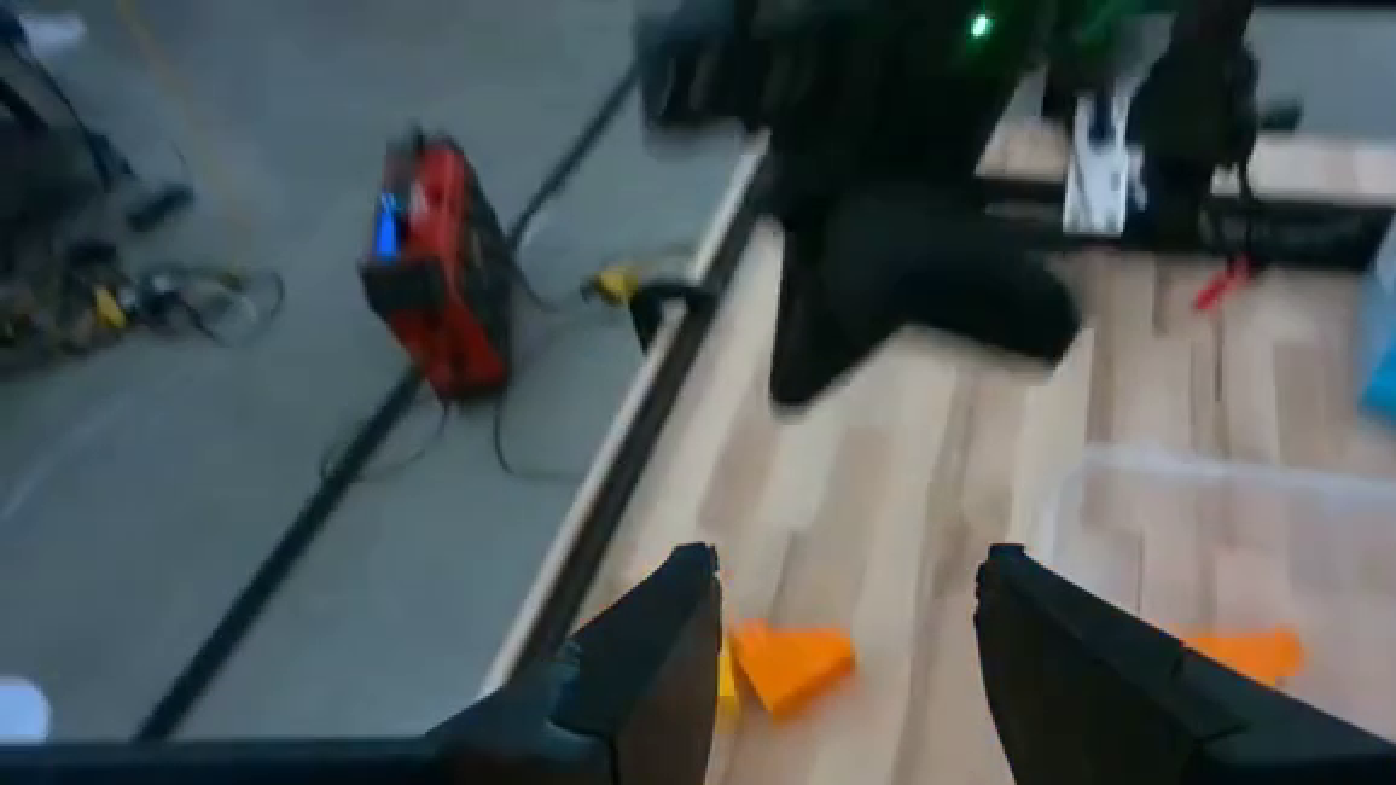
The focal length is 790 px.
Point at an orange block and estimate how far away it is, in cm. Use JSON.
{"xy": [798, 663], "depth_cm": 47.0}
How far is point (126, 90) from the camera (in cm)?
295.6
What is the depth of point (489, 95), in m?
2.675
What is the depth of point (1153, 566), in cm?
50.9
